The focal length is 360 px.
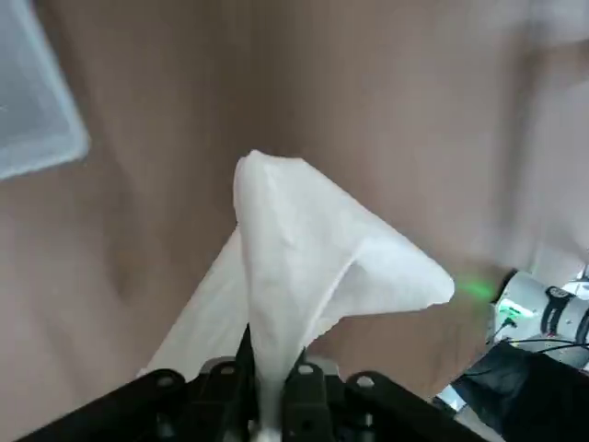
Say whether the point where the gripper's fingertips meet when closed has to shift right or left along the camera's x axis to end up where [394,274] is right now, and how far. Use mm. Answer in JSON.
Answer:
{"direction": "right", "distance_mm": 58}

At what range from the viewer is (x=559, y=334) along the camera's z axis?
0.838m

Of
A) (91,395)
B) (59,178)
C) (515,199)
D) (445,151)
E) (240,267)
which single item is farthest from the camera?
(515,199)

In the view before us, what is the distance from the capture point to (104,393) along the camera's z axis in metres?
0.418

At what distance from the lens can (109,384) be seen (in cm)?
41.9

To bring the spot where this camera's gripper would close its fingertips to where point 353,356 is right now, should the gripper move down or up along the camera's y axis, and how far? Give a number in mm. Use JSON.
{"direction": "down", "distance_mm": 192}

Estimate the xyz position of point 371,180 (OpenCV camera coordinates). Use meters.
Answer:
(0.119, -0.071, 0.564)

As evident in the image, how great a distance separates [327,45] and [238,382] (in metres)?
0.453

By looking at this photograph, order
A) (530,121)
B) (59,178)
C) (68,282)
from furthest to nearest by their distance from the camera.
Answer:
(530,121), (68,282), (59,178)

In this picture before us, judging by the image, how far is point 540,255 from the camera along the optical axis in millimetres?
1039

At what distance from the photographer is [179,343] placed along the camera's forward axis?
0.680 ft

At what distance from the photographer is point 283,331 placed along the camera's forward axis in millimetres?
132

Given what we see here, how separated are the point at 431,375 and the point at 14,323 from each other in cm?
83.5

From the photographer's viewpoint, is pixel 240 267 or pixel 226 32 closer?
pixel 240 267

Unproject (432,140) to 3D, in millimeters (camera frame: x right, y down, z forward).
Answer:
(238, -150, 623)

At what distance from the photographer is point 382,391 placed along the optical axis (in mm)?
98

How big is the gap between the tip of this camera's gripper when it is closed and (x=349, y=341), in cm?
51.9

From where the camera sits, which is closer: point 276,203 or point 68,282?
point 276,203

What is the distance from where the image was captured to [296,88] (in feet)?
1.477

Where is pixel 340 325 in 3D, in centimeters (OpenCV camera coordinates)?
(7.7, 17.2, 61.6)

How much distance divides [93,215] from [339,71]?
35.0cm

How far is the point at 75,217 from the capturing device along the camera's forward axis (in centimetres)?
35.4

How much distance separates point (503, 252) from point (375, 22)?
68.2cm

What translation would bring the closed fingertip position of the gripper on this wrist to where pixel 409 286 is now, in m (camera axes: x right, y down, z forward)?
(0.067, -0.019, 0.029)

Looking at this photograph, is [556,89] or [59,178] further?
[556,89]

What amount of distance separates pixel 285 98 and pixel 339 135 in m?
0.101

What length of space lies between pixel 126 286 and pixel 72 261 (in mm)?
62
